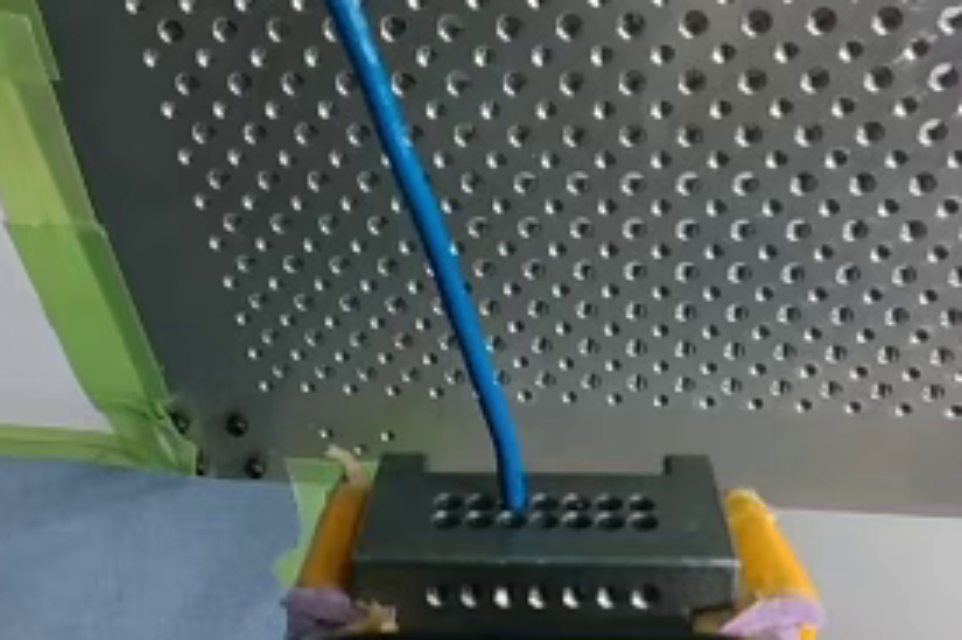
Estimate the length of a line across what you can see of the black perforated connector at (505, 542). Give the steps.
Physical size ≈ 4.2 cm
Opposite edges: (351, 542), (732, 542)
Size in pixels = 732 - 351 = 381 px
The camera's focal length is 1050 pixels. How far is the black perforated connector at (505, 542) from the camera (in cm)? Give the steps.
Depth = focal length * physical size / size in pixels = 1050 * 4.2 / 381 = 11.6 cm
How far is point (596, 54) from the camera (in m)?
0.36
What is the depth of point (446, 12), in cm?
35.1
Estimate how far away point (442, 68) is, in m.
0.36
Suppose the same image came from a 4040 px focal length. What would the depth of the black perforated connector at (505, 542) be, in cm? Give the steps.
Depth = focal length * physical size / size in pixels = 4040 * 4.2 / 381 = 44.5 cm
